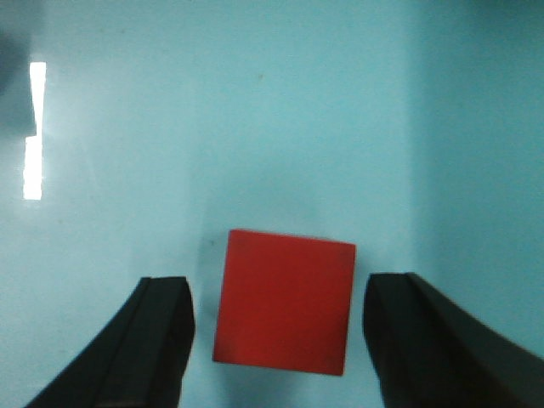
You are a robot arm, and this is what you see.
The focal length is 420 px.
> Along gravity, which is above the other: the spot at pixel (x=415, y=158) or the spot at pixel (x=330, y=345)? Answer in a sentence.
It's the spot at pixel (x=330, y=345).
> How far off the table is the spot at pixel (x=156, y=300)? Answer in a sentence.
It's 5.6 centimetres up.
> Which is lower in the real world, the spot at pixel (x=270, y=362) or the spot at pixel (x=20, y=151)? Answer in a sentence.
It's the spot at pixel (x=20, y=151).
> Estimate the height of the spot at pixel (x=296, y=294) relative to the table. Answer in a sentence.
Its height is 3.3 centimetres.
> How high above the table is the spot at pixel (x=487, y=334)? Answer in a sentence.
It's 7.7 centimetres up.
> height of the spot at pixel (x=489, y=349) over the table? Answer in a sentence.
Its height is 8.2 centimetres.
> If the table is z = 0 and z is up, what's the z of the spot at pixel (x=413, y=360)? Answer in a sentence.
It's 7.4 centimetres up.
